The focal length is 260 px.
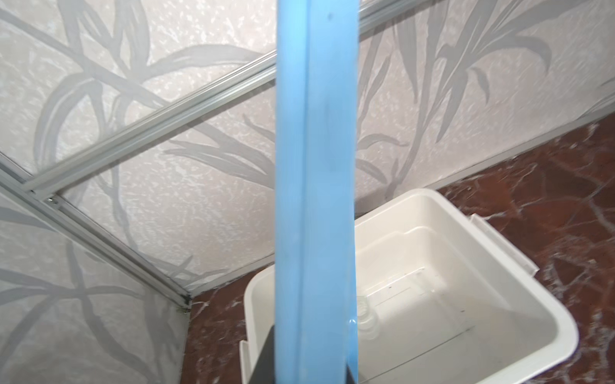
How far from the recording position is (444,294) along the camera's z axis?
1.475 ft

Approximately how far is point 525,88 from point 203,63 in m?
0.634

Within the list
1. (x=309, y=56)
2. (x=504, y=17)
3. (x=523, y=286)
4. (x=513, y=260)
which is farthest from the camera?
(x=504, y=17)

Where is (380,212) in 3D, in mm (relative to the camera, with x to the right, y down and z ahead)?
(113, 30, 402)

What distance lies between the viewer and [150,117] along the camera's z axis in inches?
16.43

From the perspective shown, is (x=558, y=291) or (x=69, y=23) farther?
(x=558, y=291)

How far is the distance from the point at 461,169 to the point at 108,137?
2.419 feet

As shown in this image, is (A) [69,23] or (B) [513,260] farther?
(A) [69,23]

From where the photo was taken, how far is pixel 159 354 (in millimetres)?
581

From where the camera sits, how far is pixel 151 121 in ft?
1.335

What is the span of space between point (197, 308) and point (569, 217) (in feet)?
2.571

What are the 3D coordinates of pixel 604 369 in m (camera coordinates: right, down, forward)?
(0.375, 0.210, 0.332)

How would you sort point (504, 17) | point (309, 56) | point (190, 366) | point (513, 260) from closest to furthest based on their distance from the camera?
point (309, 56)
point (513, 260)
point (504, 17)
point (190, 366)

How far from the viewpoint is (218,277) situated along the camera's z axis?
2.252 ft

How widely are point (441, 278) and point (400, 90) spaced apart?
0.332 m

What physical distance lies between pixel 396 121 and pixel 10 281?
702 millimetres

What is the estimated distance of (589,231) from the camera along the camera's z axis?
437 mm

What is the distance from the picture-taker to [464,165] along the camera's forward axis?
635 millimetres

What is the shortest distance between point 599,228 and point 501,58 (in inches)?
12.68

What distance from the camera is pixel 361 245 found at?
0.421 meters

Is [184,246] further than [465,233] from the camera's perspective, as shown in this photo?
Yes

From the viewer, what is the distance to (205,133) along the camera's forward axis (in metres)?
0.466

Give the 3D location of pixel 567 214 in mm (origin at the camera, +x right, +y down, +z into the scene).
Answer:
(464, 37, 468)
